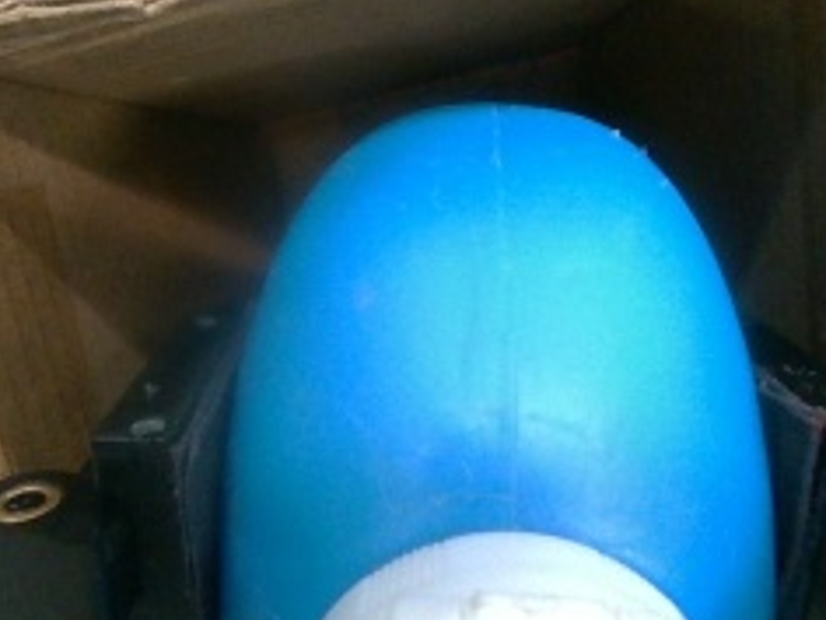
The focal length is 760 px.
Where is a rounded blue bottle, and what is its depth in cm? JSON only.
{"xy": [498, 376], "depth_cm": 6.9}
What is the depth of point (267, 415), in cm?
7.5
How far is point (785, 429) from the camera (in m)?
0.08
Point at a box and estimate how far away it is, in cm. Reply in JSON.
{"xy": [110, 54], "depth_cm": 8.7}
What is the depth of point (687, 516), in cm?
6.8
